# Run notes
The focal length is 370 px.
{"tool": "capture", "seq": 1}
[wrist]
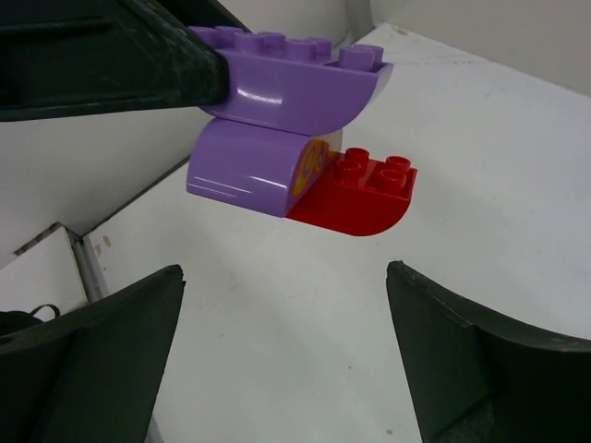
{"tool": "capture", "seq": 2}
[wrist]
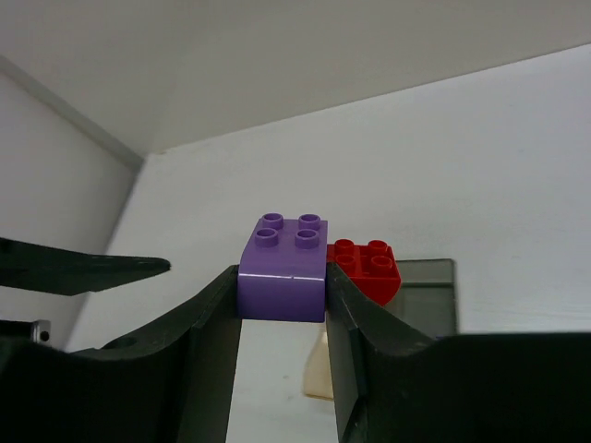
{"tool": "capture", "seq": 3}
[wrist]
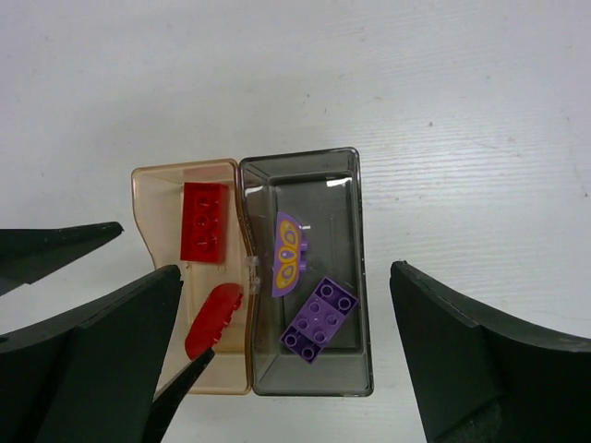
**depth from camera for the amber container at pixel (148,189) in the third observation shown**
26.8 cm.

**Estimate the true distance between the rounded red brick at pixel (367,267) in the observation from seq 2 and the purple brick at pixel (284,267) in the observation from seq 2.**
5.3 cm.

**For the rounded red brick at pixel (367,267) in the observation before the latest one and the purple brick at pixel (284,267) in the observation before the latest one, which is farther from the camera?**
The rounded red brick.

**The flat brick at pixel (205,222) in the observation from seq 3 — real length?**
6.4 cm.

